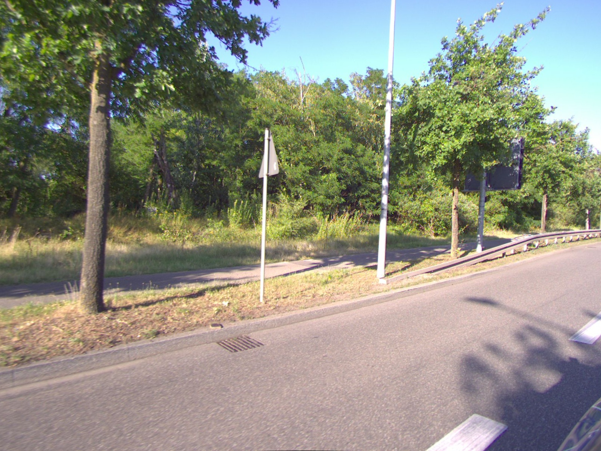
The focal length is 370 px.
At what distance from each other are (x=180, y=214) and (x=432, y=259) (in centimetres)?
1169

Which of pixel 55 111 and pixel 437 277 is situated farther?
pixel 437 277

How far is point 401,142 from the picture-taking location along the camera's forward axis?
1204 cm

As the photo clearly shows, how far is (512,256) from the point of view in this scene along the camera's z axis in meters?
13.6

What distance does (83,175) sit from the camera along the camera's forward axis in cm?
2501

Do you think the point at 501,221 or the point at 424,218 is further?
the point at 501,221

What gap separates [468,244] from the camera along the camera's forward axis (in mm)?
18050

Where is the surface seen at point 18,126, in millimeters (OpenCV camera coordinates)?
(-10229, -3459, 13620)

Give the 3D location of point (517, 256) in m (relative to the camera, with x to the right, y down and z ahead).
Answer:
(8.06, 1.11, 13.80)

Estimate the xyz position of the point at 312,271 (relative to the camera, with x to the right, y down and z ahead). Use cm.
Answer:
(31, 109, 929)

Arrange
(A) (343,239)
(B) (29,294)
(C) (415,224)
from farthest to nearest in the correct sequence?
(C) (415,224), (A) (343,239), (B) (29,294)

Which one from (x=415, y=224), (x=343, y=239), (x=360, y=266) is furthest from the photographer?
(x=415, y=224)

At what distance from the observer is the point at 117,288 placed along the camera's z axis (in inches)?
275

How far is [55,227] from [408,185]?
18794 mm

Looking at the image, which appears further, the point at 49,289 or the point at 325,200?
the point at 325,200

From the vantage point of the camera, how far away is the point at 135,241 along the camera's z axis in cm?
1174

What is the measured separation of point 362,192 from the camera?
72.9 feet

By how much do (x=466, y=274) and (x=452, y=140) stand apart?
134 inches

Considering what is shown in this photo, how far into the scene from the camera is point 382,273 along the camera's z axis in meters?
8.95

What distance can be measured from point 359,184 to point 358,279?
52.1ft

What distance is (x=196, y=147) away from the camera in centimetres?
2609

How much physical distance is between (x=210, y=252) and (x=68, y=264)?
3.84m

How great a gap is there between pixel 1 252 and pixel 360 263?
32.2ft
